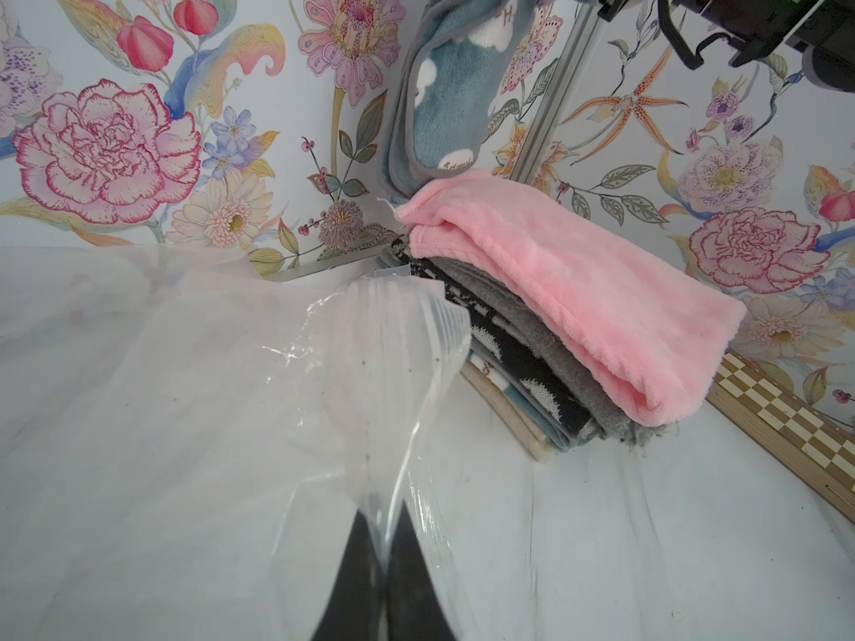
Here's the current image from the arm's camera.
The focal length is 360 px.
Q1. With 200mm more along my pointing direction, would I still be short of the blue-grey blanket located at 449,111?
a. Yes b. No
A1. a. Yes

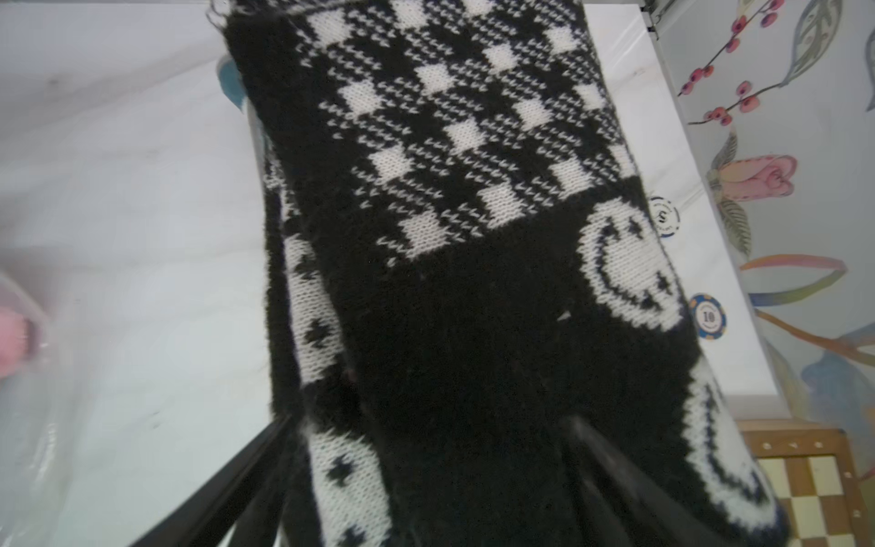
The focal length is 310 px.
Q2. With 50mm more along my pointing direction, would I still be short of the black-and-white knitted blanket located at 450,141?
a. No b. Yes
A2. b. Yes

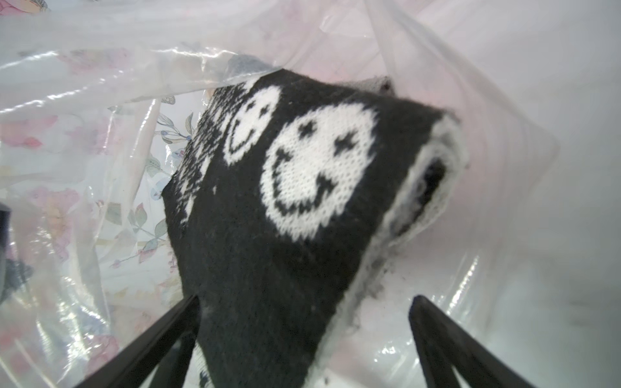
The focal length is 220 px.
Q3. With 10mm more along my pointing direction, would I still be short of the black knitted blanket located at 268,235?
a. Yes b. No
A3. a. Yes

